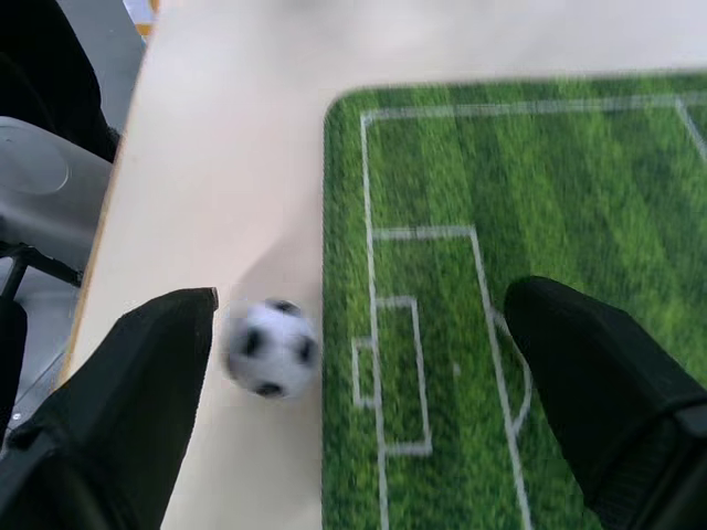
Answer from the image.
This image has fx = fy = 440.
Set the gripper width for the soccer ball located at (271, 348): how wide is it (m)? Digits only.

0.020

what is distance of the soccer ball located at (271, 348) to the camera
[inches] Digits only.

3.6

